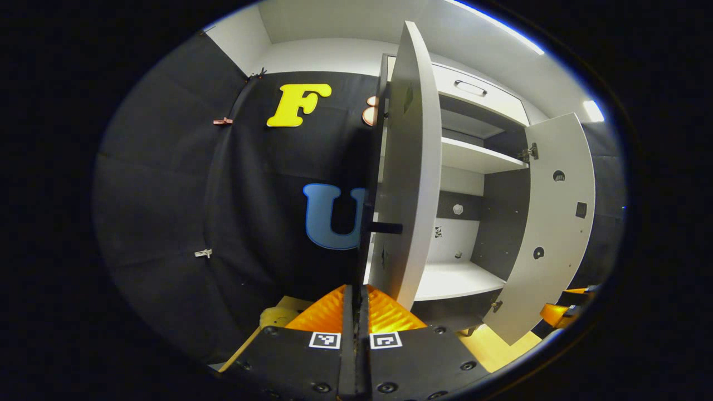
For this image, determine the depth of the point at (345, 120). Reply in plain English.
Answer: The camera sees the point at (345, 120) at a depth of 0.585 m.
Distance of the point at (297, 293) from the lens? Reply in plain English.
Answer: Looking through the camera, the point at (297, 293) is about 0.612 m away.
What's the 3D distance the point at (345, 120) to the point at (297, 293)? Reply in plain English.
Answer: As the crow flies, the point at (345, 120) to the point at (297, 293) is 0.789 m.
How far is the point at (231, 236) from me, looking through this camera? Reply in plain English.
Answer: The distance from the camera to the point at (231, 236) is 0.581 m.
Can you measure the point at (231, 236) to the point at (359, 84)? Reply in plain English.
Answer: The point at (359, 84) lies at a distance from the point at (231, 236) of about 0.869 m.
Estimate depth: the point at (346, 250). Reply in plain English.
Answer: The camera's distance to the point at (346, 250) comes out to 0.615 m.
How far apart, point to point, are the point at (307, 237) and the point at (346, 250)? Reply in plain English.
Answer: From the point at (307, 237) to the point at (346, 250) it is 0.150 m.
What's the z-distance of the point at (307, 237) from the camera? Reply in plain English.
Answer: The distance from the camera to the point at (307, 237) is 0.603 m.
